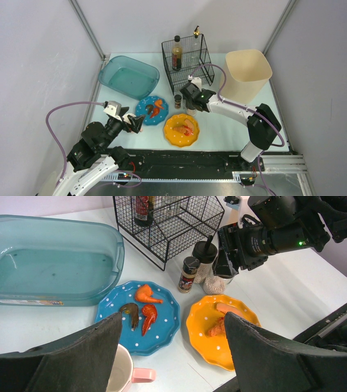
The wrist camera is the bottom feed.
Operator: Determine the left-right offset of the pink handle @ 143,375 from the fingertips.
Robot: Left 4.7 cm
